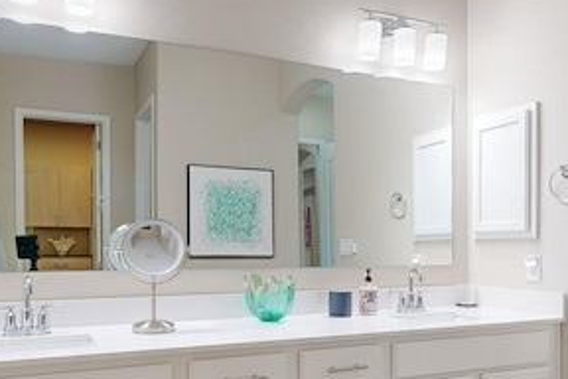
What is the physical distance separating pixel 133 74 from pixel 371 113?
3.62 ft

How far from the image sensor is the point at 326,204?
8.28ft

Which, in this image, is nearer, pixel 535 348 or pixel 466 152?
pixel 535 348

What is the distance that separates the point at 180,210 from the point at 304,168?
585 millimetres

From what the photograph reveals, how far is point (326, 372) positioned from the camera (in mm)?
1830

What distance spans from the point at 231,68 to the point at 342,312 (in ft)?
3.60

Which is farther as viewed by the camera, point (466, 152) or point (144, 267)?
point (466, 152)

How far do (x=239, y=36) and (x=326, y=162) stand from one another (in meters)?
0.64

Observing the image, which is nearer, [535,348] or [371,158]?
[535,348]

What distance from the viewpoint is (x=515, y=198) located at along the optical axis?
2569mm

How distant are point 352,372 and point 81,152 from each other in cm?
125

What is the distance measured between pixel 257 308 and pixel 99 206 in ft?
2.32

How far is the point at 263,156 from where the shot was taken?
7.98 feet

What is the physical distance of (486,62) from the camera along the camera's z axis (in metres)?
2.83

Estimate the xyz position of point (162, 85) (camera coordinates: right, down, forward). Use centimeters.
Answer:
(-47, -39, 226)

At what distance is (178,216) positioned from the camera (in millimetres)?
2225

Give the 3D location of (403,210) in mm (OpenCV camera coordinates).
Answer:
(562, 105, 2729)

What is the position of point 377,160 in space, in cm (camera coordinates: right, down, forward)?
(44, -12, 272)

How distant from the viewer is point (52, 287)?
6.60 feet

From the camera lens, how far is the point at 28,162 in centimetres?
207

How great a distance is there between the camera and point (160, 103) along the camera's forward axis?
2.25 m
